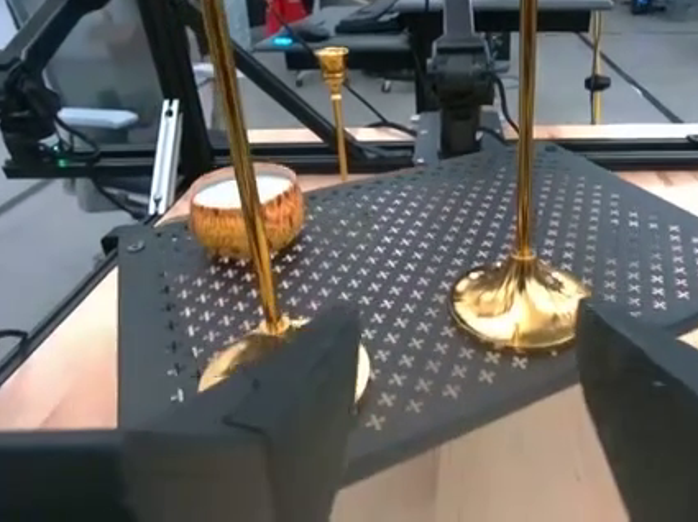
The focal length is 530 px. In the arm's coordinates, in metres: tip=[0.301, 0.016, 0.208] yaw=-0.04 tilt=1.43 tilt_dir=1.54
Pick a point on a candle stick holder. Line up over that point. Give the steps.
Candle stick holder: pixel (516, 297)
Going straight down, the gripper lands: below the image
Error right in the image ≈ 0.029 m
Error up in the image ≈ 0.104 m
Image right, in the arm's axes = (cos(yaw), sin(yaw)) = (cos(-0.04), sin(-0.04)) = (0.999, -0.040)
Image up, in the arm's axes = (-sin(yaw), cos(yaw)) = (0.040, 0.999)
Move = error right * image right + error up * image up = 0.029 * (0.999, -0.040) + 0.104 * (0.040, 0.999) = (0.033, 0.103) m
New position = tip + move = (0.301, 0.016) + (0.033, 0.103) = (0.334, 0.119) m
Length of the move = sqrt(0.033^2 + 0.103^2) = 0.108 m
Lined up to begin with (within 0.02 m)? 0.108 >= 0.02, so no
